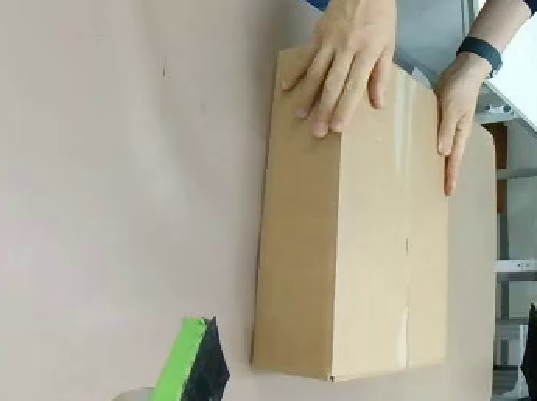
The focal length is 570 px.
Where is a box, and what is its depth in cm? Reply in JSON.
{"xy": [354, 252], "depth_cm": 54.5}
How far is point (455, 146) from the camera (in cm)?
74.7
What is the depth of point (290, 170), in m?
0.579
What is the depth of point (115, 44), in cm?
46.5
